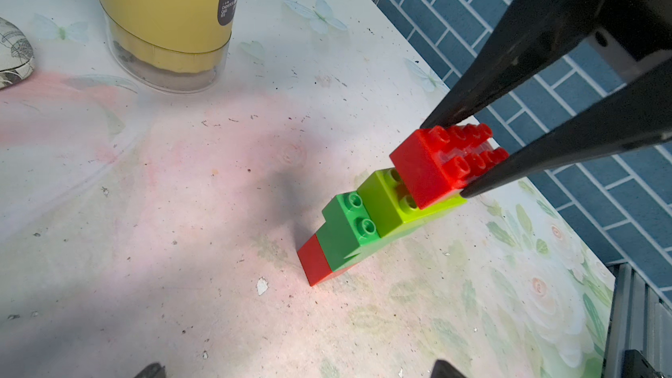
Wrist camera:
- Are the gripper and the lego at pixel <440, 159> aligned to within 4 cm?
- Nope
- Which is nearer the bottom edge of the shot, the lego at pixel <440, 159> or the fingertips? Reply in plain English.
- The fingertips are closer to the bottom edge than the lego at pixel <440, 159>.
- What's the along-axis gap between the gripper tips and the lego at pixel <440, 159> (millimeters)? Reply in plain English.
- The remaining forward travel before the fingers are even with the lego at pixel <440, 159> is 50 mm.
